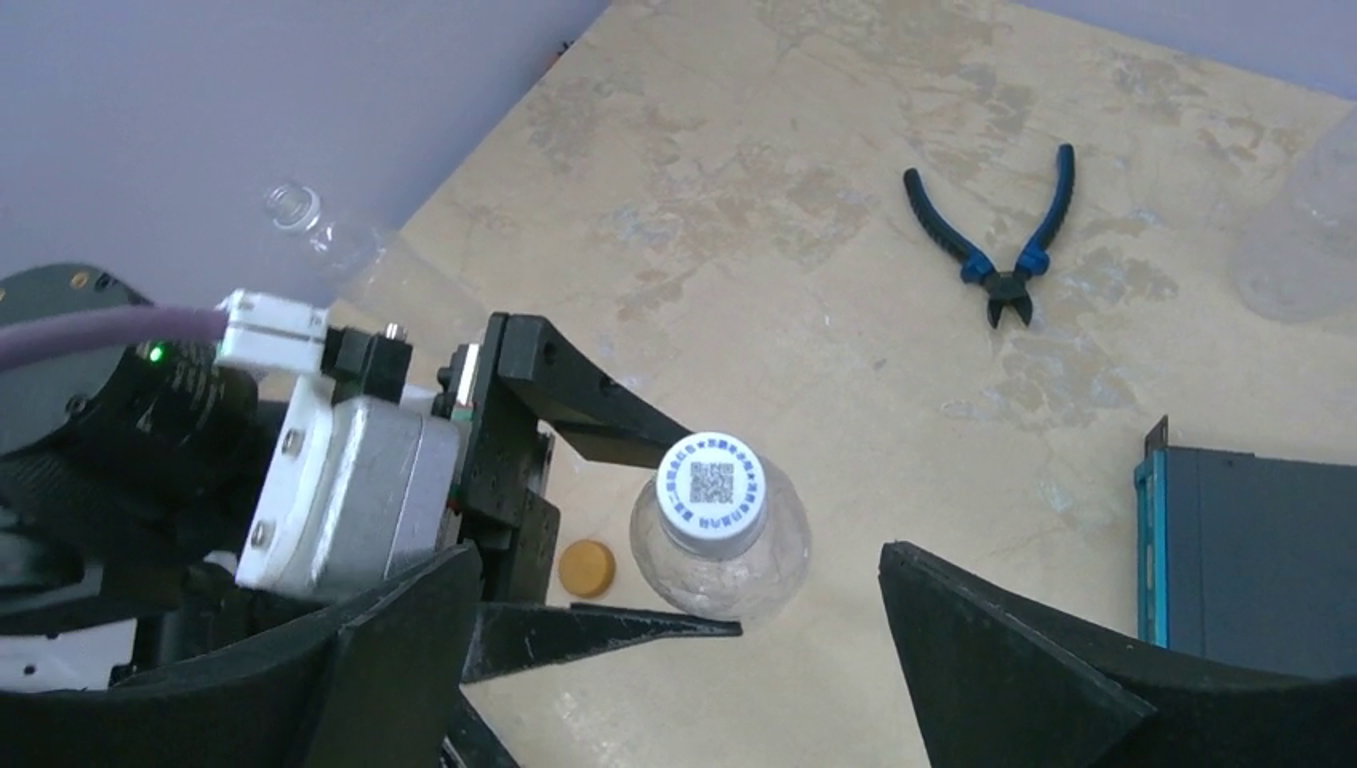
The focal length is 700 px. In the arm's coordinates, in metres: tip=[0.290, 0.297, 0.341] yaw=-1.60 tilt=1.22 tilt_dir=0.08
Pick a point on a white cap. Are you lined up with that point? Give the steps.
White cap: pixel (709, 484)
Going straight down, the gripper lands at: (841, 678)
Offset right in the image ≈ -0.001 m
Offset up in the image ≈ 0.026 m
Image right, in the arm's axes = (cos(yaw), sin(yaw)) = (cos(-1.60), sin(-1.60)) = (-0.029, -1.000)
Image up, in the arm's axes = (-sin(yaw), cos(yaw)) = (1.000, -0.029)
Move = offset right × image right + offset up × image up = -0.001 × (-0.029, -1.000) + 0.026 × (1.000, -0.029) = (0.026, 0.000) m
Goal = tip + move = (0.290, 0.297) + (0.026, 0.000) = (0.316, 0.297) m
Length of the move = √(0.026² + 0.000²) = 0.026 m
Lined up (within 0.02 m)? 0.026 ≥ 0.02, so no
